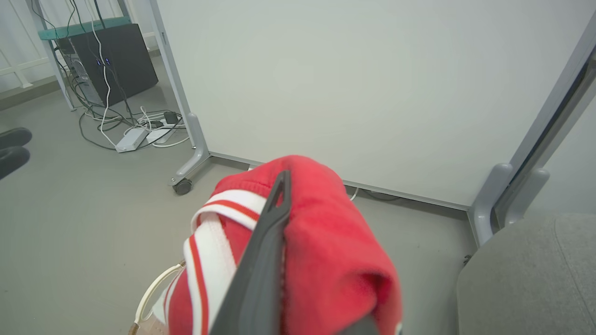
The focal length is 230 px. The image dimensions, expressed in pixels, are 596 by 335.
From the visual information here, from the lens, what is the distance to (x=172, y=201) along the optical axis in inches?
31.36

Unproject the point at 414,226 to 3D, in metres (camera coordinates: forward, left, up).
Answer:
(0.681, -0.357, -0.183)

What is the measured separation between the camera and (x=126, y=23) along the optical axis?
1573 mm

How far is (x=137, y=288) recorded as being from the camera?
0.557 metres

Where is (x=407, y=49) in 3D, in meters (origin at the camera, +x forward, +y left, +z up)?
(0.465, -0.231, 0.245)

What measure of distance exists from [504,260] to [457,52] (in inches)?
15.09

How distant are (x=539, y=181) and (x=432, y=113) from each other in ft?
1.014

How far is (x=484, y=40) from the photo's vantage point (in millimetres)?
410

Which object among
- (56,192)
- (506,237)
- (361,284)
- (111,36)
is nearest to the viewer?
(361,284)

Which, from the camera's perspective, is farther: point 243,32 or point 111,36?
point 111,36

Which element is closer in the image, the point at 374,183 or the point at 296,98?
the point at 296,98

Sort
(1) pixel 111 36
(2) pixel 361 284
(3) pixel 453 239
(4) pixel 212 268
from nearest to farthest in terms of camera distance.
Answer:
(2) pixel 361 284
(4) pixel 212 268
(3) pixel 453 239
(1) pixel 111 36

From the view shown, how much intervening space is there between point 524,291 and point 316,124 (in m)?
0.526

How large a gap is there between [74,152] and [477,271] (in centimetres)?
158.5

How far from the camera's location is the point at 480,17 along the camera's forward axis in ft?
1.288

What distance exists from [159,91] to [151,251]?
1575 mm

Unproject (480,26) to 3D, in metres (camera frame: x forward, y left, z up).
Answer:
(0.399, -0.340, 0.260)

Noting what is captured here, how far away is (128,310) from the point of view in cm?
51.6

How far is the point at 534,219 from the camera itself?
319mm

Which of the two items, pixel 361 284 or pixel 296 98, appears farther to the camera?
pixel 296 98

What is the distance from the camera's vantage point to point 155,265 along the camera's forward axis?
0.606 meters

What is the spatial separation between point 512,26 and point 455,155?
11.23 inches

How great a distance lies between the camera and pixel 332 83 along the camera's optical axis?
0.565 meters
